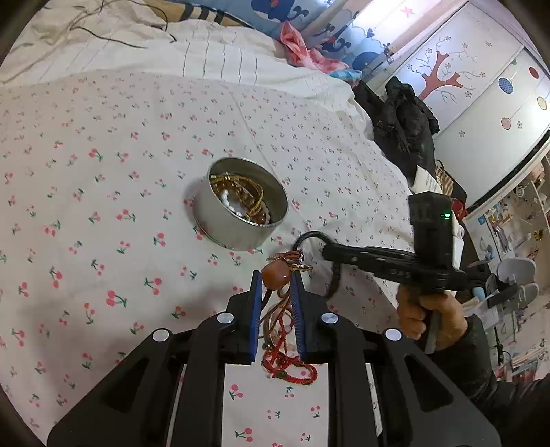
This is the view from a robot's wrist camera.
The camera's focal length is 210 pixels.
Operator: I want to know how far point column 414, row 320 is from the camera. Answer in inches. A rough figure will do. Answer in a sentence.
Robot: From the viewpoint of this photo, point column 414, row 320 is 8 inches away.
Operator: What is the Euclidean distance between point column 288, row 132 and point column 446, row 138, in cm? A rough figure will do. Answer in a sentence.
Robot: Point column 446, row 138 lies at a distance from point column 288, row 132 of about 140 centimetres.
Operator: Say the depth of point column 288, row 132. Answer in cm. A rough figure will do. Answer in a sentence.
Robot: Looking through the camera, point column 288, row 132 is about 42 centimetres away.
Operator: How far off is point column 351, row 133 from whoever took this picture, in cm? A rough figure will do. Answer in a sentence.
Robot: The distance between the lens and point column 351, row 133 is 67 centimetres.
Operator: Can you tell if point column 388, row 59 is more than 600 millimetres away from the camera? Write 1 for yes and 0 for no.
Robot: 1
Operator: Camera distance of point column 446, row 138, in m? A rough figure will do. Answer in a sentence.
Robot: Point column 446, row 138 lies at roughly 1.03 metres from the camera.
